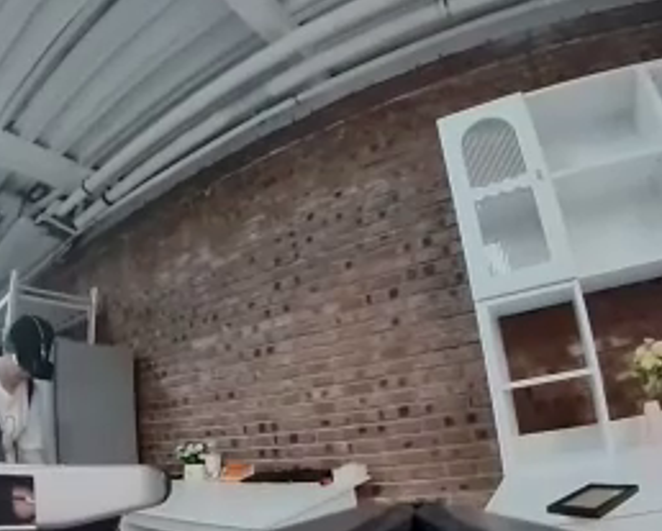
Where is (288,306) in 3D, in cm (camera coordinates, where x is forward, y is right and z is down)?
(176.1, -19.3, 18.3)

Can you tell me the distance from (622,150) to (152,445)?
8.771 ft

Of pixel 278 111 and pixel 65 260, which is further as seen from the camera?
pixel 65 260

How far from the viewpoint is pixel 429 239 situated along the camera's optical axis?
58.16 inches

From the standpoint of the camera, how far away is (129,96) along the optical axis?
227.2 centimetres

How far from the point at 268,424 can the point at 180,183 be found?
5.414 feet

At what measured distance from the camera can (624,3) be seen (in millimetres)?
1287

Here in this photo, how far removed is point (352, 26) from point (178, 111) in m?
0.94

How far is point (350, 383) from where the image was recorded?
4.911 ft

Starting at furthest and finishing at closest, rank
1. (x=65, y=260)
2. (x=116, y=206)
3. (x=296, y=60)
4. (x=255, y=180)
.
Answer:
(x=65, y=260)
(x=116, y=206)
(x=255, y=180)
(x=296, y=60)

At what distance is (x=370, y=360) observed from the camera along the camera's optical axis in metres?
1.48

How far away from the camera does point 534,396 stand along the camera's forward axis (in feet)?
3.63

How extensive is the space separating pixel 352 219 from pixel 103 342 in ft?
6.69

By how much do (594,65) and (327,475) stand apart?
1957 millimetres

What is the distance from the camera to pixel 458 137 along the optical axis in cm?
118.2

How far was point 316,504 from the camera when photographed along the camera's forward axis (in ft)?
3.43

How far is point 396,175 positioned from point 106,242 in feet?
7.78

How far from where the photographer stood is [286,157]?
2.04 meters

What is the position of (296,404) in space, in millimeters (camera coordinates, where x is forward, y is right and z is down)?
(1608, -161, 587)

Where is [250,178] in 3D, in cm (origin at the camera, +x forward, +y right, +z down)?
(214.7, -44.5, -47.5)

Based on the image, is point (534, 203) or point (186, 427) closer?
point (534, 203)

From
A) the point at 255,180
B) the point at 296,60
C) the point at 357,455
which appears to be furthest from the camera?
the point at 255,180
